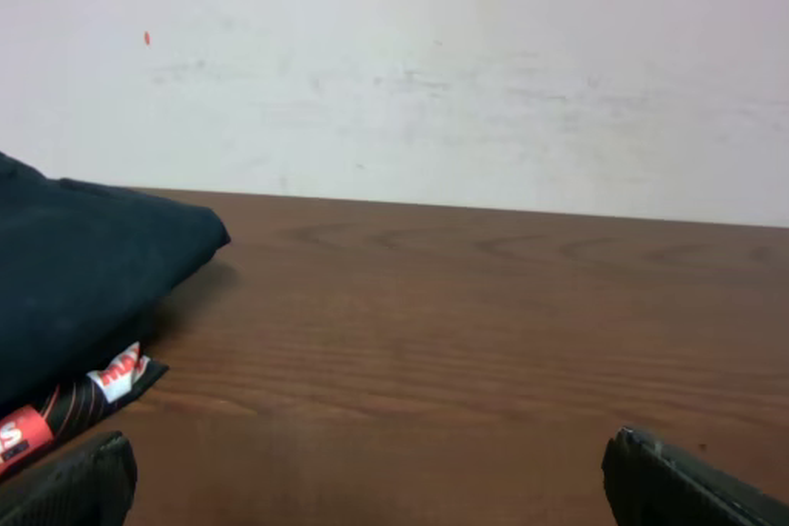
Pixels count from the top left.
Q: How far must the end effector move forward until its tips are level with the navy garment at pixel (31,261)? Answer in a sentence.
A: Along the gripper's pointing direction, the navy garment at pixel (31,261) lies ahead of the fingertips by 18.5 centimeters.
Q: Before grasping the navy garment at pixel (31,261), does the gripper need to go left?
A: yes
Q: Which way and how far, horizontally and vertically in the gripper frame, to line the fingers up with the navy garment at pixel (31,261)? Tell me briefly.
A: The gripper should go 19.3 centimeters left and 4.3 centimeters down.
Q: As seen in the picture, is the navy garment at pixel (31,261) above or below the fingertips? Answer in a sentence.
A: The navy garment at pixel (31,261) appears above the fingertips in the picture.
